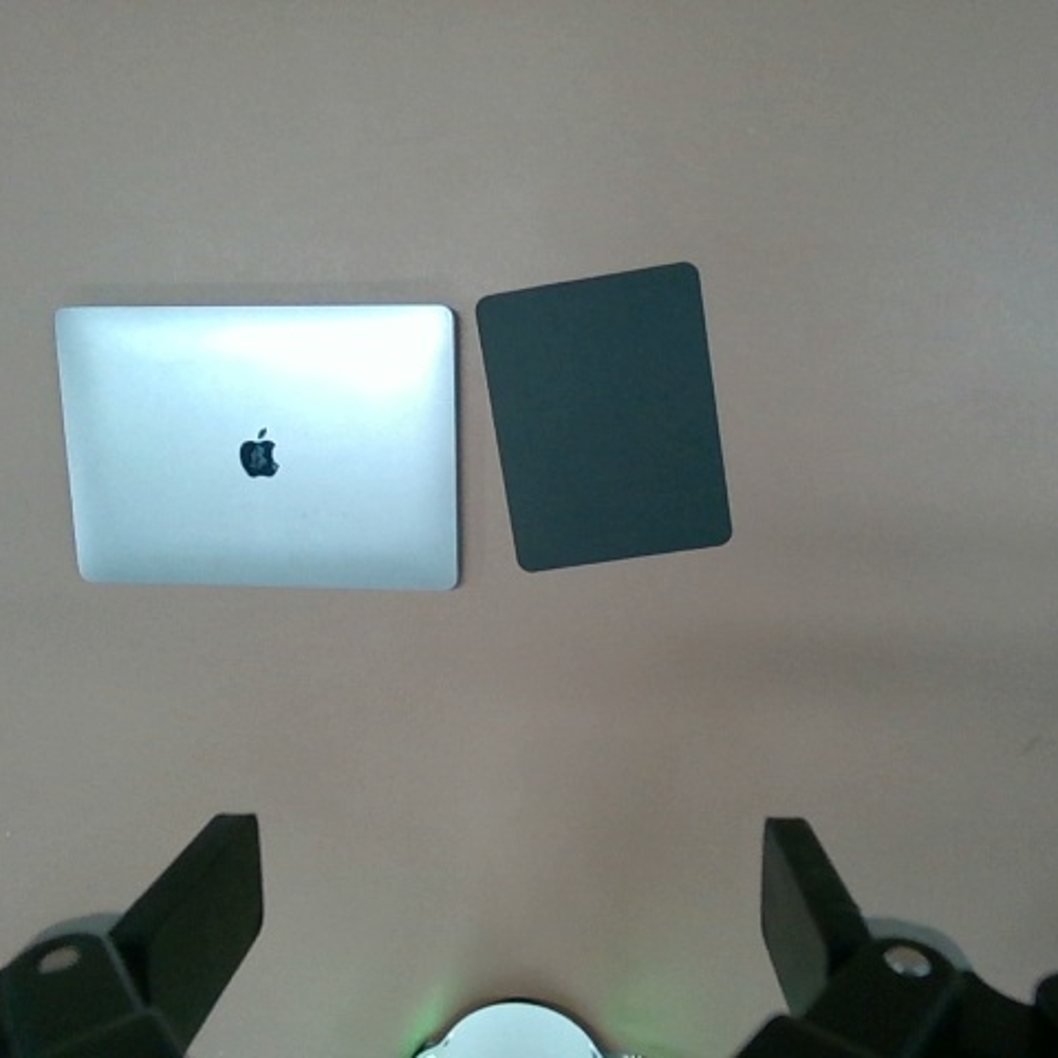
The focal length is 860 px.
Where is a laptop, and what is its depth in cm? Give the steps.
Pixel: (256, 446)
Edge pixels: (68, 449), (455, 447)
Size in the image = √((455 - 68)² + (449 - 447)²) = 387 px
Physical size ≈ 30.5 cm
Depth = focal length · physical size / size in the image = 860 · 30.5 / 387 = 67.8 cm
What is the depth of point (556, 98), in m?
0.600
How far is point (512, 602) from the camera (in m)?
0.664
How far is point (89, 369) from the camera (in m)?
0.645
